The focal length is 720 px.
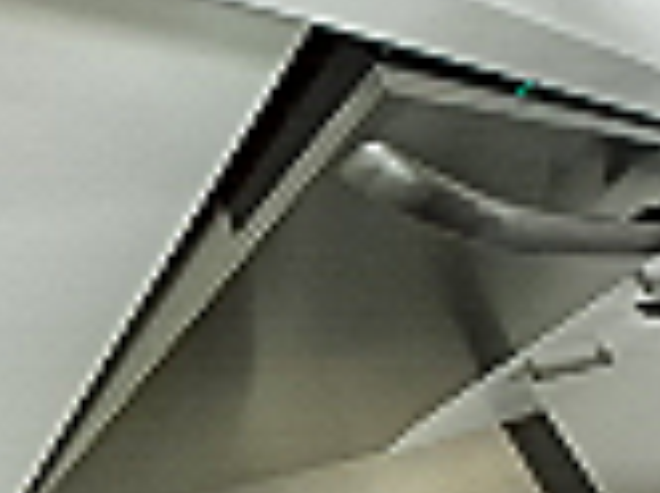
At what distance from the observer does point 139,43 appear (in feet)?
1.043

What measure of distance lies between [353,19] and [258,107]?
0.253ft

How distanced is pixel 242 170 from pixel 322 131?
0.199 feet

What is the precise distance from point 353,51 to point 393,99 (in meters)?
0.032

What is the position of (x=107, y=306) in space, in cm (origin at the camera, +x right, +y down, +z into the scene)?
(-14.8, 4.0, 48.1)

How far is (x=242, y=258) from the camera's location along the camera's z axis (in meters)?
0.458

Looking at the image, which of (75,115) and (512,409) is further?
(512,409)

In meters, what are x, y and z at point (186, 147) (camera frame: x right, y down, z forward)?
(-0.076, -0.053, 0.384)

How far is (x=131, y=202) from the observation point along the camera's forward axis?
40.5 centimetres

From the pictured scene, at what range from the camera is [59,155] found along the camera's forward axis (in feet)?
1.170

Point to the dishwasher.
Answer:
(322,322)

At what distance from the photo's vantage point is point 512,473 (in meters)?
1.518

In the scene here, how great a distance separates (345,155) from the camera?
403 millimetres

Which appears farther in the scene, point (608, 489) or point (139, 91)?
point (608, 489)

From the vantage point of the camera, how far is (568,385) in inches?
58.58

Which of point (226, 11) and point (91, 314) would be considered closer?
point (226, 11)

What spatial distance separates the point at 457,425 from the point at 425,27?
1.081 meters

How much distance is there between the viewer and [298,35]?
35.0cm
